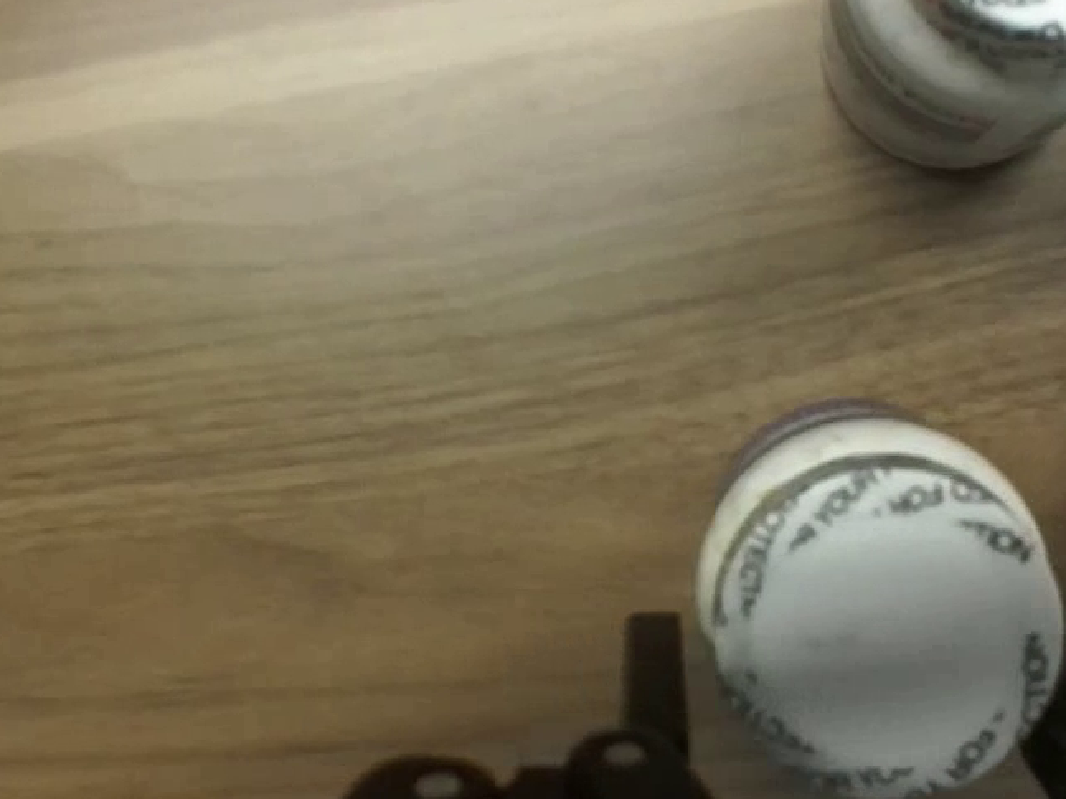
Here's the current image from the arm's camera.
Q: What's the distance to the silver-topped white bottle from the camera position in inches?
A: 5.6
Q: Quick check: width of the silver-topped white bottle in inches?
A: 1.8
